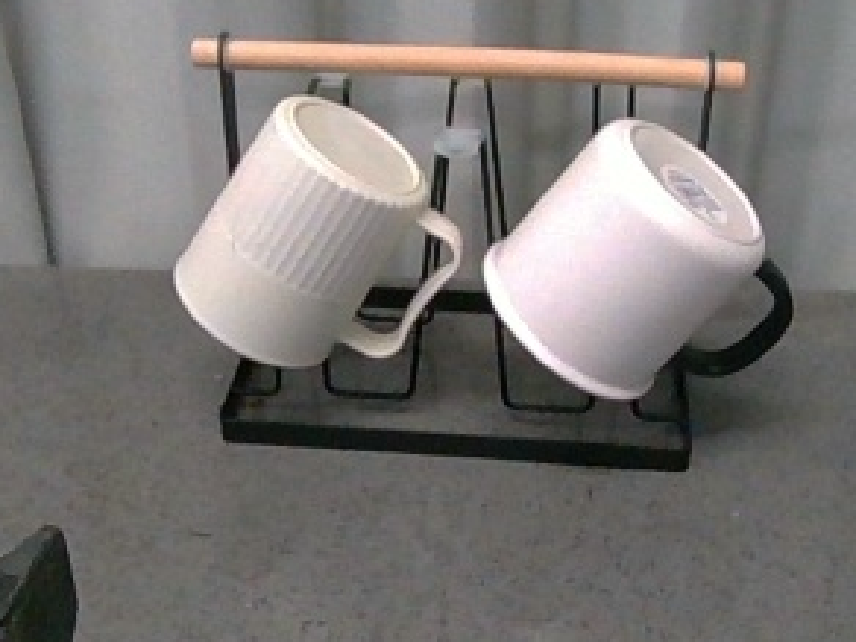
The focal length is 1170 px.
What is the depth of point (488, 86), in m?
0.56
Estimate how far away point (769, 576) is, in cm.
48.9
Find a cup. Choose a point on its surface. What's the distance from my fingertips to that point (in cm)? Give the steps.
Where the fingertips would meet: pixel (527, 558), depth ≈ 10.0 cm
Cup: pixel (326, 192), depth ≈ 47.7 cm
Forward = object depth − fingertip depth = 47.7 − 10.0 = 37.7 cm
Right of the fingertips ≈ -5.2 cm
Down from the fingertips ≈ -6.5 cm
Straight-line distance = √(forward² + right² + down²) = √(37.7² + (-5.2)² + (-6.5)²) = 38.6 cm
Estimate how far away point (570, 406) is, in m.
0.59
